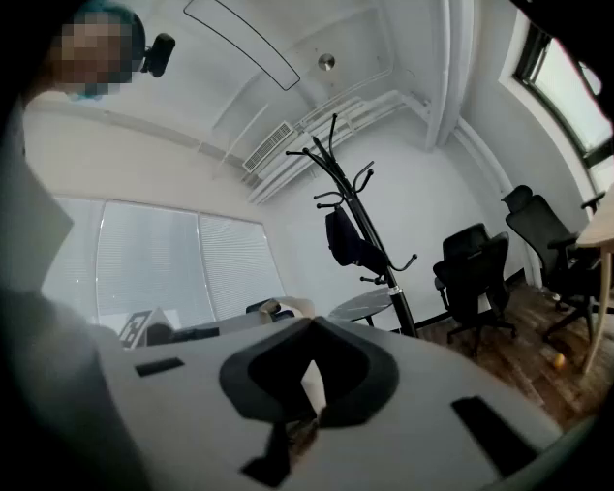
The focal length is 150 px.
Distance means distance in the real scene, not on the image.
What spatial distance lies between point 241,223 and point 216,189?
2.272ft

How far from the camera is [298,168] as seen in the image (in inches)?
83.31

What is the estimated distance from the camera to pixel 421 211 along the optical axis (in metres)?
1.44

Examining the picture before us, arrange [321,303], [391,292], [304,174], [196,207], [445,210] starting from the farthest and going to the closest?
[304,174]
[321,303]
[196,207]
[445,210]
[391,292]

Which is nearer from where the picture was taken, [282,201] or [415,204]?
[415,204]

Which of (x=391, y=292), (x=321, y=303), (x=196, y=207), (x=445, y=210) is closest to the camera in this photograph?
(x=391, y=292)

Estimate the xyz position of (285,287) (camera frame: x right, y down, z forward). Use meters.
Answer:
(-0.347, 0.663, 2.268)

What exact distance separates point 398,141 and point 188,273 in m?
3.09

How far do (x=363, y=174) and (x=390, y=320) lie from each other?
6.456 feet

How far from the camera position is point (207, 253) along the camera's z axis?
157.2 centimetres

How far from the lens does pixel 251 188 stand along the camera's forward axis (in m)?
2.66

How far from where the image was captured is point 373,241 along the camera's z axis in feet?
1.61

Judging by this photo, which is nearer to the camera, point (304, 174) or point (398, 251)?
point (398, 251)

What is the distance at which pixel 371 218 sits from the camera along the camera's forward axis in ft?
5.77

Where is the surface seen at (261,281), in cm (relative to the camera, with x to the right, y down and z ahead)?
(-64.3, 51.2, 201.2)

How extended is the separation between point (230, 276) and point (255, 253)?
1.814 ft

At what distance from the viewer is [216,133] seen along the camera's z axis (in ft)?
5.61

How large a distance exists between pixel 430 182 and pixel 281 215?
236.9cm

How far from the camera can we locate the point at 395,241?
5.219 ft

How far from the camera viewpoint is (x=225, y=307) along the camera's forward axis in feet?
4.80

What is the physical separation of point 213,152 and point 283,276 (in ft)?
8.20

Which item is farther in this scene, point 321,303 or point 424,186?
point 321,303

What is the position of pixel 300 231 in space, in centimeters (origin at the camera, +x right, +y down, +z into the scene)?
(-10.4, -22.4, 240.0)
